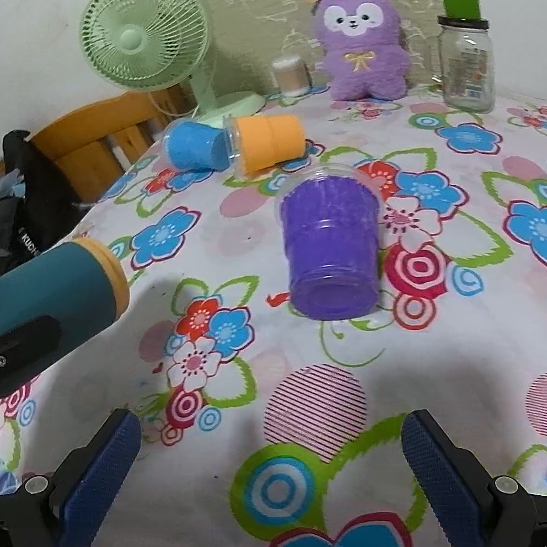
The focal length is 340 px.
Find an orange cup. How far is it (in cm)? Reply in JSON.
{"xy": [265, 141], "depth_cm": 32.1}
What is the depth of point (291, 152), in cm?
33.8
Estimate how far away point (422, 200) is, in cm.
26.3
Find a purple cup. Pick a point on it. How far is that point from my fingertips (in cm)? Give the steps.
Where the fingertips would meet: at (273, 412), depth ≈ 12.9 cm
Purple cup: at (329, 211), depth ≈ 19.0 cm
Ahead = object depth − fingertip depth = 19.0 − 12.9 = 6.1 cm
Right of the fingertips ≈ 3.3 cm
Down from the fingertips ≈ -10.0 cm
Total distance = √(ahead² + right² + down²) = √(6.1² + 3.3² + (-10.0)²) = 12.2 cm
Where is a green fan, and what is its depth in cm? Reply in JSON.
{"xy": [133, 47], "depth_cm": 34.1}
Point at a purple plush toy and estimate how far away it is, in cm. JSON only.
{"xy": [348, 42], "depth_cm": 36.5}
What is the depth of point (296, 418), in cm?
18.8
